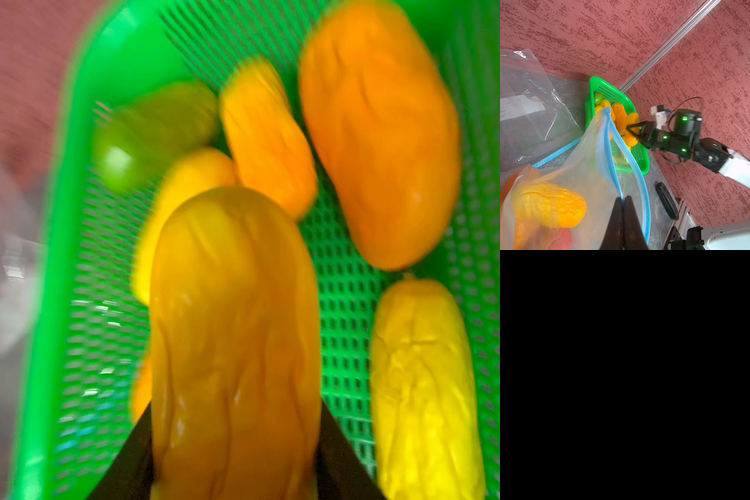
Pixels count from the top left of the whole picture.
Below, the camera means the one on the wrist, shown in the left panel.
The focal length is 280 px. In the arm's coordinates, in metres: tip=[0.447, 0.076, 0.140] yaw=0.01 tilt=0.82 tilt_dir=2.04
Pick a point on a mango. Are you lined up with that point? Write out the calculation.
Mango: pixel (234, 338)
Spot straight below the gripper: (236, 404)
Error right in the image ≈ 0.013 m
Error up in the image ≈ 0.022 m
Image right, in the arm's axes = (cos(yaw), sin(yaw)) = (cos(0.01), sin(0.01)) = (1.000, 0.010)
Image up, in the arm's axes = (-sin(yaw), cos(yaw)) = (-0.010, 1.000)
Move = error right * image right + error up * image up = 0.013 * (1.000, 0.010) + 0.022 * (-0.010, 1.000) = (0.013, 0.022) m
Target = tip + move = (0.447, 0.076) + (0.013, 0.022) = (0.460, 0.098) m
Distance to move = sqrt(0.013^2 + 0.022^2) = 0.026 m
Lined up (within 0.02 m)? 0.026 >= 0.02, so no
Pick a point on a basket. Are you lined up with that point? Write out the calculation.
Basket: pixel (48, 303)
Spot straight below the gripper: (236, 404)
Error right in the image ≈ -0.141 m
Error up in the image ≈ 0.033 m
Image right, in the arm's axes = (cos(yaw), sin(yaw)) = (cos(0.01), sin(0.01)) = (1.000, 0.010)
Image up, in the arm's axes = (-sin(yaw), cos(yaw)) = (-0.010, 1.000)
Move = error right * image right + error up * image up = -0.141 * (1.000, 0.010) + 0.033 * (-0.010, 1.000) = (-0.141, 0.032) m
Target = tip + move = (0.447, 0.076) + (-0.141, 0.032) = (0.306, 0.108) m
Distance to move = sqrt((-0.141)^2 + 0.032^2) = 0.145 m
Lined up (within 0.02 m)? 0.145 >= 0.02, so no
